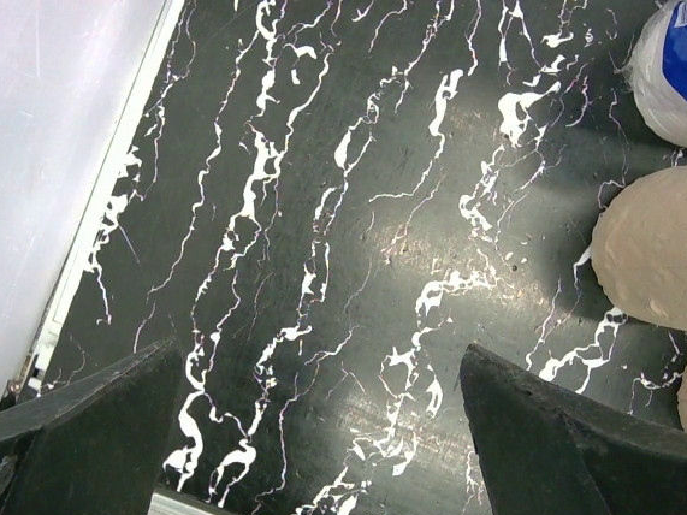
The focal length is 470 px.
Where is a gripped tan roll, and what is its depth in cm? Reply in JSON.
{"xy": [655, 240], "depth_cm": 28.1}
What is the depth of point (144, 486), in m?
0.120
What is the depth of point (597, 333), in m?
0.351
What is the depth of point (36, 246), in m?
0.345
